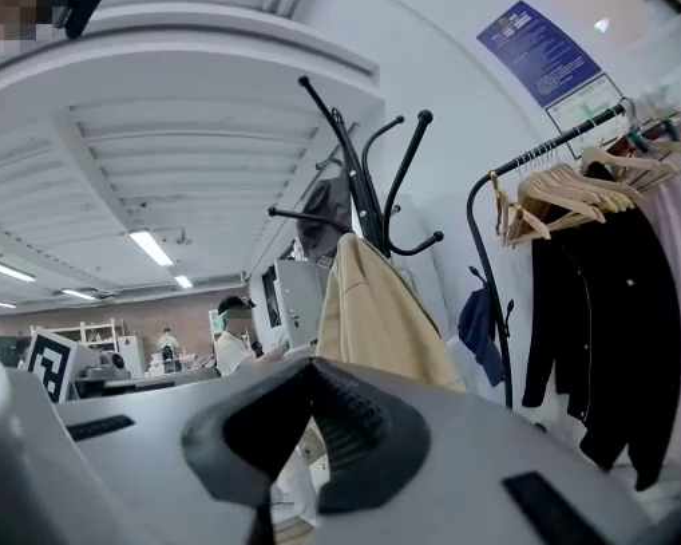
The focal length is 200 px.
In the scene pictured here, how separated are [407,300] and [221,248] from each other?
147.89 inches

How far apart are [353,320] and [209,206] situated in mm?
2463

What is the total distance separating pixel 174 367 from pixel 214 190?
4.030 meters

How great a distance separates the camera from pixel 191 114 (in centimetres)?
88.1

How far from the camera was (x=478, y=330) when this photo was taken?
535 mm

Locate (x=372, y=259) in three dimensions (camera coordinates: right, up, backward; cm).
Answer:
(4.3, 1.7, -26.8)

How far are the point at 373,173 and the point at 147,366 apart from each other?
6.102 m

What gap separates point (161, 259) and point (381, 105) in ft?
9.724

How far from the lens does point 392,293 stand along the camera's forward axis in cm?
25.4

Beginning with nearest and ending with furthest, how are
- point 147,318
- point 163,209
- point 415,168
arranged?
point 415,168 < point 163,209 < point 147,318

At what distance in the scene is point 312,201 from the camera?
43.1cm

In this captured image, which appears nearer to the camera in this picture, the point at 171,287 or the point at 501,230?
the point at 501,230

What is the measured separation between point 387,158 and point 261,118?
0.935 meters

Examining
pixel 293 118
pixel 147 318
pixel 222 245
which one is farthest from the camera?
pixel 147 318

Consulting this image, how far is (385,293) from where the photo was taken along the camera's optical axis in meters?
0.252

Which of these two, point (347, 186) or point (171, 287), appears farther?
point (171, 287)

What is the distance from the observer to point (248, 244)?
11.251ft

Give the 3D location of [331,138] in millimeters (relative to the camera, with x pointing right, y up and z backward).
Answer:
(-52, 1032, -1374)

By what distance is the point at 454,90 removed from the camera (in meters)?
0.668

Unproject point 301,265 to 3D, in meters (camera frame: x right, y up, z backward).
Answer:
(-0.194, 0.033, -0.996)

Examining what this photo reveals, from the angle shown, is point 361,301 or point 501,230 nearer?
point 361,301

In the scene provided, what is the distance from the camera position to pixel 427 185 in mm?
907

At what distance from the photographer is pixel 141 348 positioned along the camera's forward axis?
342.5 centimetres
